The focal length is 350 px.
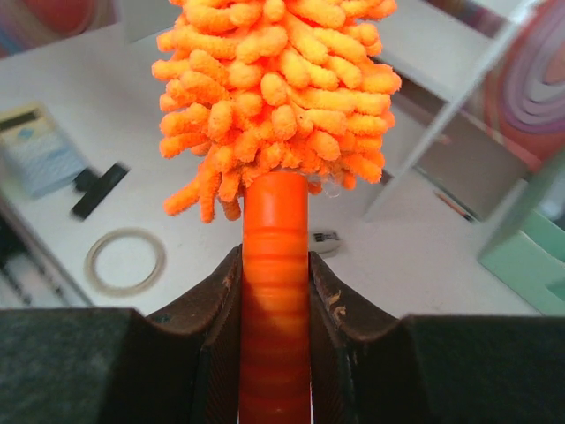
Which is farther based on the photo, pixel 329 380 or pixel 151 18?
pixel 151 18

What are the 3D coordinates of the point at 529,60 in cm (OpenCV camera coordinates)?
(45.1, -28.3, 63.2)

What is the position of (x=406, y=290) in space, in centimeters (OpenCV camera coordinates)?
(18.0, 10.7, 50.3)

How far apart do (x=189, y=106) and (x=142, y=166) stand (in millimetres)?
452

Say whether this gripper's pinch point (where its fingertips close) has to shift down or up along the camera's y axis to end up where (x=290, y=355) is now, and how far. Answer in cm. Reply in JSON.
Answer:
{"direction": "down", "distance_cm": 2.6}

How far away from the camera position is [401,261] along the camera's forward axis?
52.7 cm

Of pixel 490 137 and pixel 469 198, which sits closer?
pixel 469 198

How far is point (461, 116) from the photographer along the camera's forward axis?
0.736 meters

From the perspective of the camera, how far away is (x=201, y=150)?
0.126 metres

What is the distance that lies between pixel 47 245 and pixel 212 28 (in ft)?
1.436

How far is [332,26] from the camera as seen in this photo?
0.117 metres

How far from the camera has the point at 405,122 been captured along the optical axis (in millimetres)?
506

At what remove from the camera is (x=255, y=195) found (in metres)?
0.119

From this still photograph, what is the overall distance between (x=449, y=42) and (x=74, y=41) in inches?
25.33

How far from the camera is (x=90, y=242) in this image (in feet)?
1.483

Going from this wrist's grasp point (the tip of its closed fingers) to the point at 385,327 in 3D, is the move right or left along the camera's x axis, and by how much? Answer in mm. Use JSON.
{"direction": "right", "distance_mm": 23}

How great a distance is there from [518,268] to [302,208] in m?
0.519

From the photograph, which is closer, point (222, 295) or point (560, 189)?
point (222, 295)

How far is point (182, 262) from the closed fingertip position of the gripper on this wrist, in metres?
0.341

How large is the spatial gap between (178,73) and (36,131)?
51.2cm

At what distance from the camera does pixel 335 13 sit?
11.5cm

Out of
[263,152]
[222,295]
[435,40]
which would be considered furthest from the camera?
[435,40]

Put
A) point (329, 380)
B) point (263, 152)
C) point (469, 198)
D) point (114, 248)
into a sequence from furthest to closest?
point (469, 198) → point (114, 248) → point (263, 152) → point (329, 380)

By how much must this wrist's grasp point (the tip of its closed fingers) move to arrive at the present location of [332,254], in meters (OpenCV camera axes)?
(0.075, 0.039, 0.358)

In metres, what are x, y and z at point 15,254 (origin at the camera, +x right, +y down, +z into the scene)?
(-0.328, 0.048, 0.427)

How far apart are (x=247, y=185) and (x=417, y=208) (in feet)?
1.726

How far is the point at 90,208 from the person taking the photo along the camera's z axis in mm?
471
